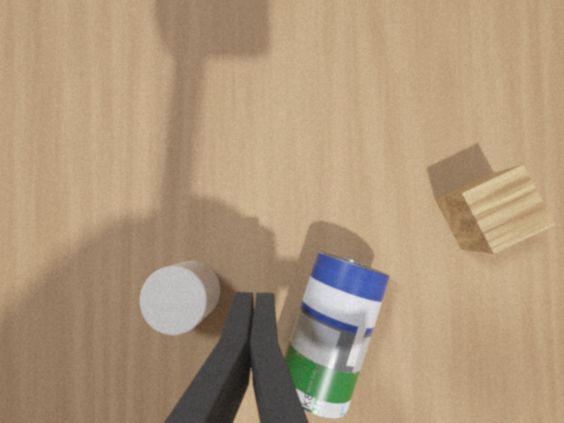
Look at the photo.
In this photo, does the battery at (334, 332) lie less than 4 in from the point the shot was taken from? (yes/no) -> No.
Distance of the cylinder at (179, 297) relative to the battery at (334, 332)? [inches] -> Estimated: 2.6 in.
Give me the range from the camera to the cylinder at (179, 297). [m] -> The cylinder at (179, 297) sits about 0.143 m away.
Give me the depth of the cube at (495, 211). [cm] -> Close to 13.6 cm.
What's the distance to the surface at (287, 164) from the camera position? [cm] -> Approximately 17.0 cm.
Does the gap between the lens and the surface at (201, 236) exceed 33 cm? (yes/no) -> No.
